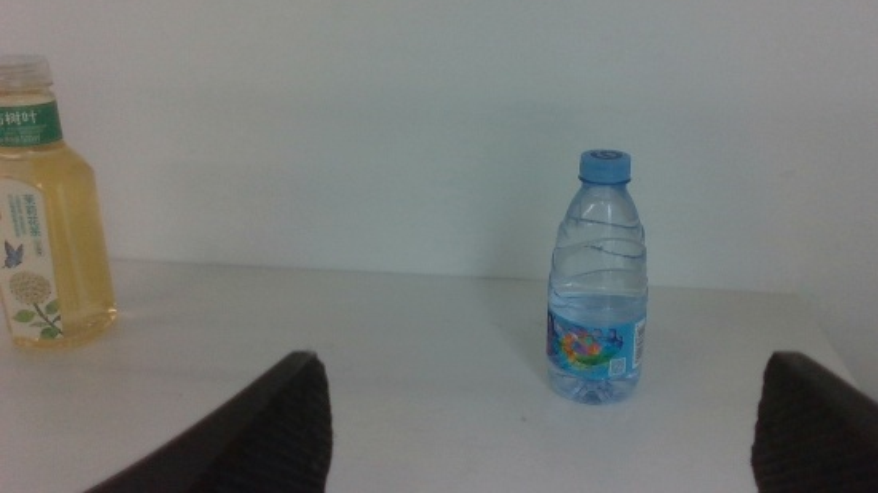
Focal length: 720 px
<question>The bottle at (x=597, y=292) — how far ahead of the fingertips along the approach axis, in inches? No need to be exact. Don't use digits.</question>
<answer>twelve inches</answer>
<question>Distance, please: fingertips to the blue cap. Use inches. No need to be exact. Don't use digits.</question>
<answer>thirteen inches</answer>
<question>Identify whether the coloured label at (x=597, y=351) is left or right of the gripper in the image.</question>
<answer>right</answer>
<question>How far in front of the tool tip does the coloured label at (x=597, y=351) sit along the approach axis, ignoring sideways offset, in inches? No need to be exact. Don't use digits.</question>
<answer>twelve inches</answer>
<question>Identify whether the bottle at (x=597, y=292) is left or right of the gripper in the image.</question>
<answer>right</answer>
